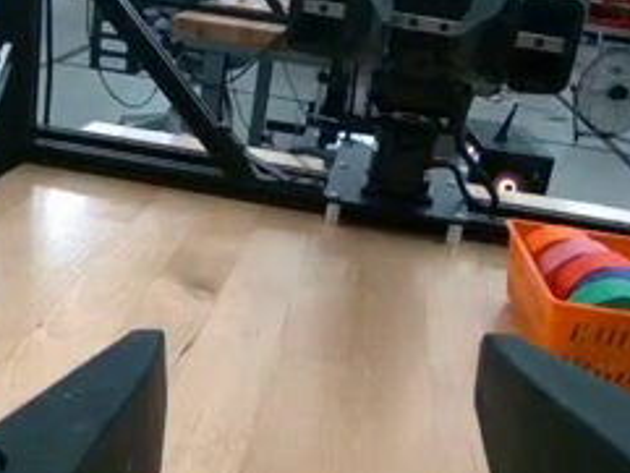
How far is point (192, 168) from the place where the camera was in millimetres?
778

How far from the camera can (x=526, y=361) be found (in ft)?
0.318

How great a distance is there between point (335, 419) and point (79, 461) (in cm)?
38.9

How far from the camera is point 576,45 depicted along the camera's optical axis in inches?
22.53

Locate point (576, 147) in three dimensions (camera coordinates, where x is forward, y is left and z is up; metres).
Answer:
(4.178, -1.247, 0.428)

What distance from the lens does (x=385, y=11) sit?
56.7cm

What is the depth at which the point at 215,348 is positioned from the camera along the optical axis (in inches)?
19.65

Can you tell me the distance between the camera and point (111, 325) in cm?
50.6

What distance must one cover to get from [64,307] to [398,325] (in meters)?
0.217

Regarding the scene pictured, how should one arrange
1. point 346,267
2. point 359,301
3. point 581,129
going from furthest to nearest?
point 581,129 > point 346,267 > point 359,301

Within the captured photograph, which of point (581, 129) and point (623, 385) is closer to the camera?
point (623, 385)

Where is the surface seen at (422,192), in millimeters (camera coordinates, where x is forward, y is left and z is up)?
(763, -93, 39)

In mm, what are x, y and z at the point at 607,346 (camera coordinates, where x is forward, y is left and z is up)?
(510, -170, -64)

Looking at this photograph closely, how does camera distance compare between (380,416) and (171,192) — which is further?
(171,192)

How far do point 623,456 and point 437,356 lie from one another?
0.465 meters

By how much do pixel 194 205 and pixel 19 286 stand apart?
0.223 metres

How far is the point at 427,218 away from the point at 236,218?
6.54 inches

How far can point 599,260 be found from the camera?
0.567 meters

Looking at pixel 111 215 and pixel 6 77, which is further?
pixel 6 77

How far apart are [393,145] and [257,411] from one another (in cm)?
36.6

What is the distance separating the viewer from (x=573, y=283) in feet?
1.808

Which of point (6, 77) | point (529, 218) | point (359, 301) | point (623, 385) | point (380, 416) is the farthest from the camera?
point (529, 218)

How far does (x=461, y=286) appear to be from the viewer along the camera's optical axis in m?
0.649
